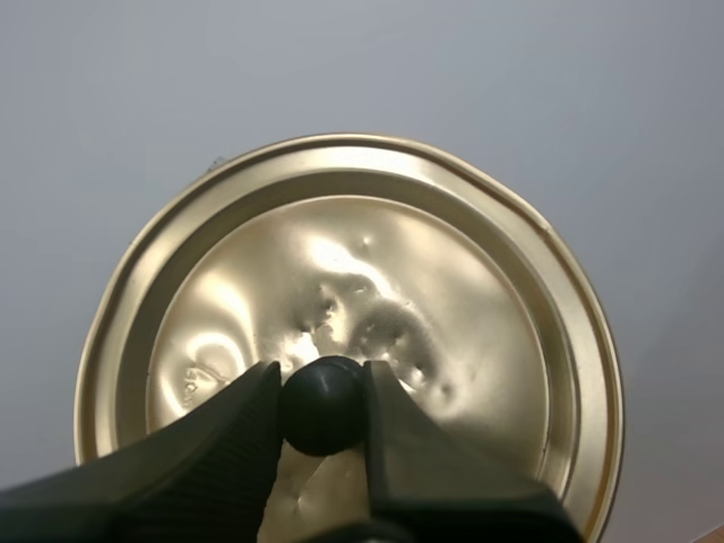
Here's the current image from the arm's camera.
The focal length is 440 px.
What's the range from the camera to the spot at <677, 239>? I need it in inches. A rough figure will do. Answer: Around 15 inches.
Which one is less deep in the scene, the spot at <708, 387> or the spot at <120, 83>? Answer: The spot at <120, 83>, I think.
How far off is the spot at <587, 25> from whoever took this picture? I need it in inches. A rough figure will do. Answer: That's 14 inches.
How far off is the spot at <684, 26> from whoever took this picture? I need it in inches. A rough figure will do. Answer: 14 inches from the camera.
Estimate how far from the lens the spot at <46, 344> is. I need it in inches. A rough figure will do. Answer: Roughly 16 inches.
